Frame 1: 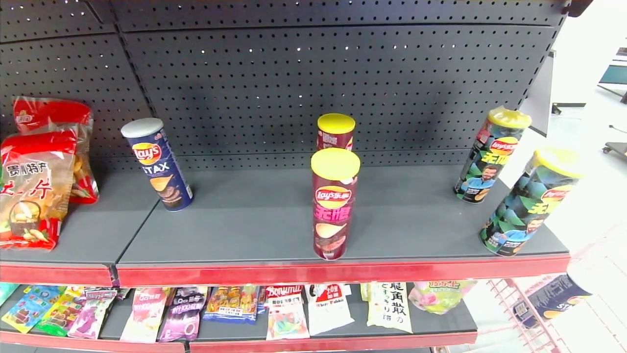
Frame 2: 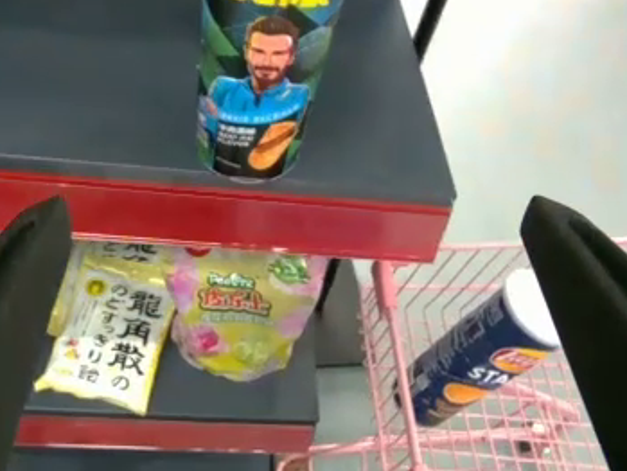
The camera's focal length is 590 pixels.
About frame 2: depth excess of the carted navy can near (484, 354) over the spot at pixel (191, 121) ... 6 in.
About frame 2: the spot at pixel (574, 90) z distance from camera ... 85 in.
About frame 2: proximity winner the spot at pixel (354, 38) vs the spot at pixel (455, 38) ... The spot at pixel (354, 38).
